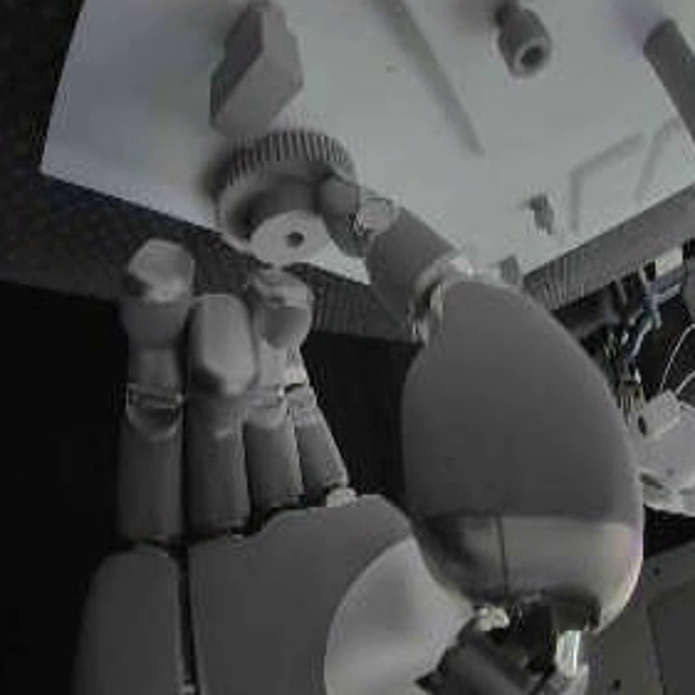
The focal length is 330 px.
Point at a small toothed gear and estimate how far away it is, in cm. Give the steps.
Position in the image: (265, 191)
Edge pixels: (255, 255), (303, 128)
Size in pixels = sqrt((303 - 255)^2 + (255 - 128)^2) = 136 px
Real size: about 4.8 cm
Distance from the camera = focal length * real size / size in pixels = 330 * 4.8 / 136 = 11.6 cm
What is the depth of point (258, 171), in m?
0.114
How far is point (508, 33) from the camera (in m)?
0.068
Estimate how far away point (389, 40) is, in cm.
8.9
